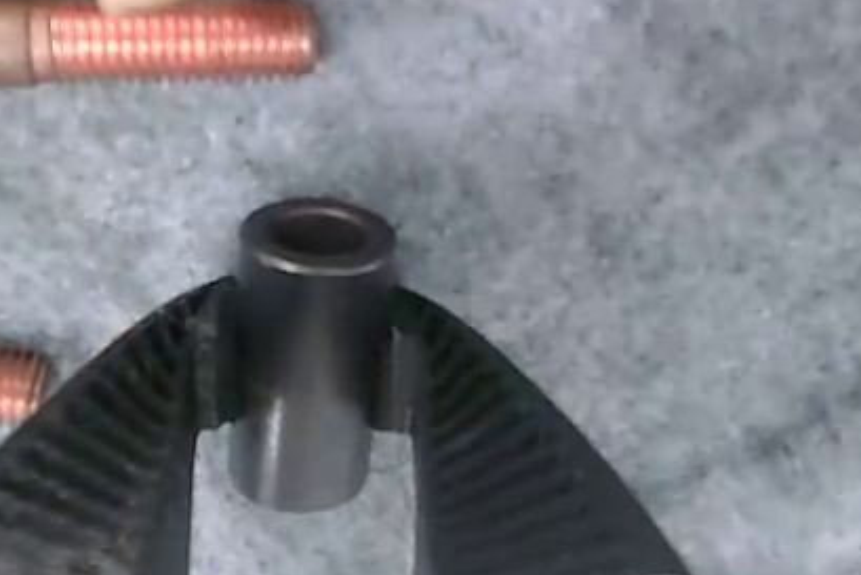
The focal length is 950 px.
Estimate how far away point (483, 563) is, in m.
0.08
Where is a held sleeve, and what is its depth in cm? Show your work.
Location: (308, 382)
Edges: (308, 509), (336, 199)
Span in pixels = sqrt((336 - 308)^2 + (509 - 199)^2) = 311 px
Actual span ≈ 3.8 cm
Distance = focal length * actual span / span in pixels = 950 * 3.8 / 311 = 11.6 cm
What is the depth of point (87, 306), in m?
0.12
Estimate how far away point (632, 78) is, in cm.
11.4
